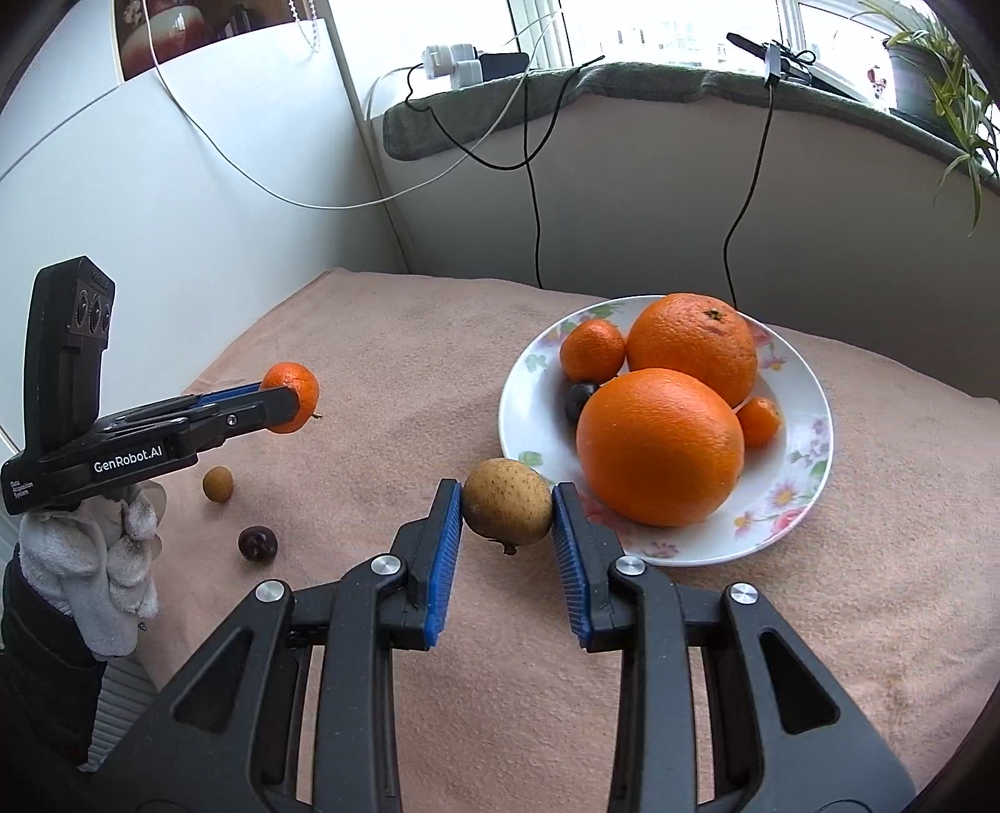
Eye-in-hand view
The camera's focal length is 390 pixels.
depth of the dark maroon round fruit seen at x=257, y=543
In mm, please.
It's roughly 182 millimetres from the lens.
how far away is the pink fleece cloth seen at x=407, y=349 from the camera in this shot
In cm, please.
The pink fleece cloth seen at x=407, y=349 sits about 31.0 centimetres away.
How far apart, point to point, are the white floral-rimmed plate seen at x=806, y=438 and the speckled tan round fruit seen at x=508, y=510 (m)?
Best guess: 0.159 metres.
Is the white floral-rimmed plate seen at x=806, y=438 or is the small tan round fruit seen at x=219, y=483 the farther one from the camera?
The small tan round fruit is the more distant one.
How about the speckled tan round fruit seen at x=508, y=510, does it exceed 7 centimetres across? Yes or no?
no
